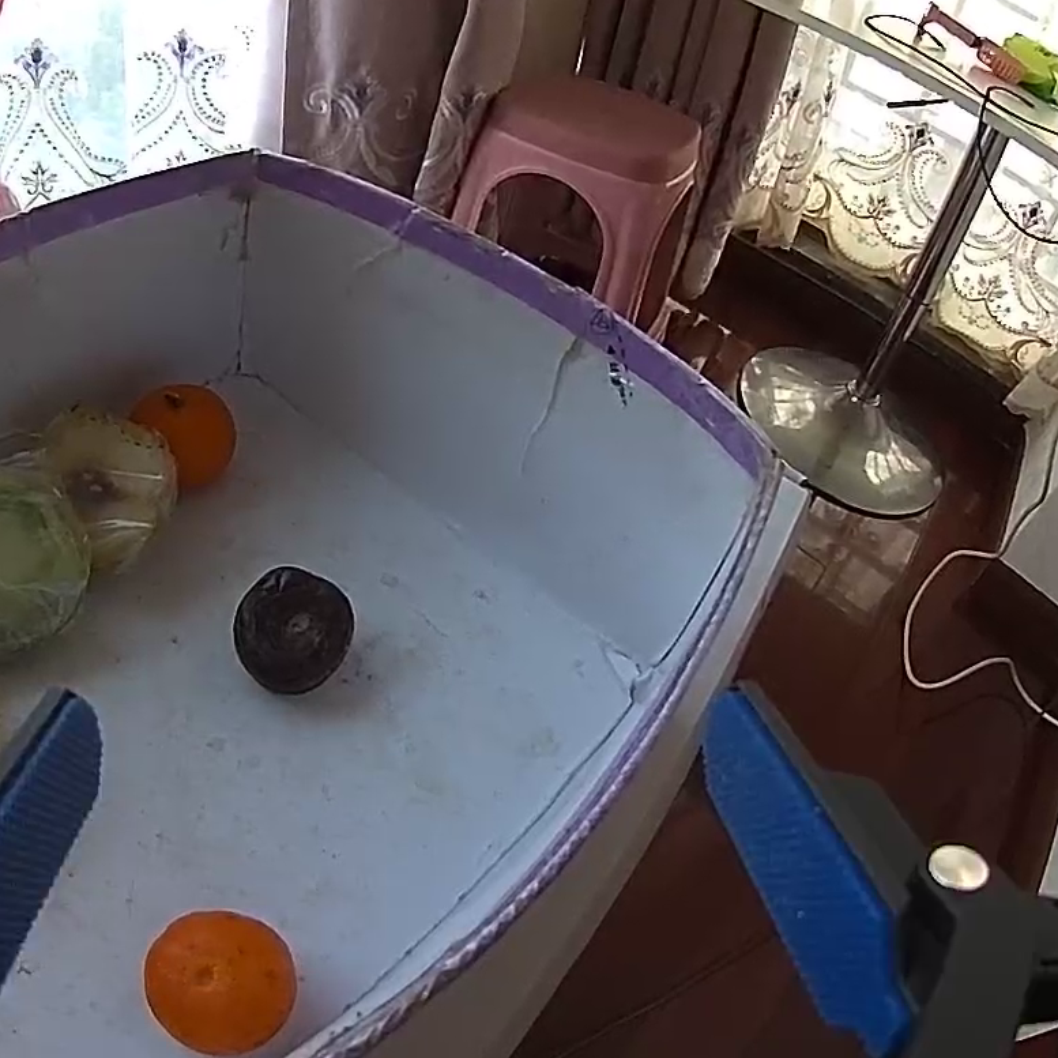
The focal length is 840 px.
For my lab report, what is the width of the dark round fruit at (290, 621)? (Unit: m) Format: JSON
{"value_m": 0.042}
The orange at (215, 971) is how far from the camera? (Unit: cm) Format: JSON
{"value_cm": 18.5}
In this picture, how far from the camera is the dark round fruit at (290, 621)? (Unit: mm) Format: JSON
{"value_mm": 277}
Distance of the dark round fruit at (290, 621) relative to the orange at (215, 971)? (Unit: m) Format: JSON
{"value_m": 0.121}
